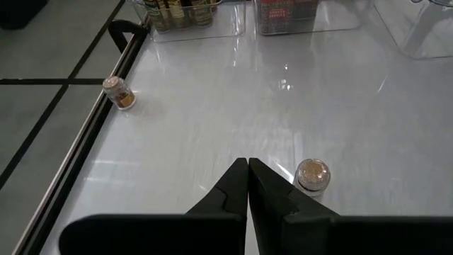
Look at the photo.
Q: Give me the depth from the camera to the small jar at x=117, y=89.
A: 0.410 metres
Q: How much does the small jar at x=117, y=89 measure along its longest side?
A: 0.063 metres
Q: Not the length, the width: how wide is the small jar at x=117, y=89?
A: 0.040 metres
